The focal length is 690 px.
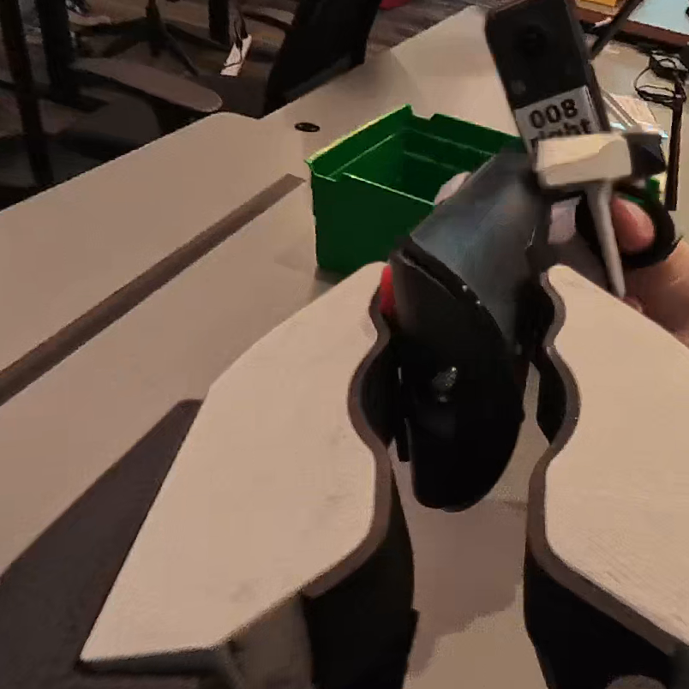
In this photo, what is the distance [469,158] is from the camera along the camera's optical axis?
0.713m

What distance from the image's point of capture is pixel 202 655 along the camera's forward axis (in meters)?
0.067

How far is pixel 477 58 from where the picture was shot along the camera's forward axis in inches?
55.86

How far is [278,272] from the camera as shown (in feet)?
2.065

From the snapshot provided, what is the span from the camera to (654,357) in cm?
9.5

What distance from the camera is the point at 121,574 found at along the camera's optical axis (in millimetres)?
76

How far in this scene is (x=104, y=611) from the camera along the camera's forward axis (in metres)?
0.073

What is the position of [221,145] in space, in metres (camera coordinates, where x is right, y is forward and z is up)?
(-0.129, 0.835, 0.233)

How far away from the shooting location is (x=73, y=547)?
8.0cm

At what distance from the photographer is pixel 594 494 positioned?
0.076 meters
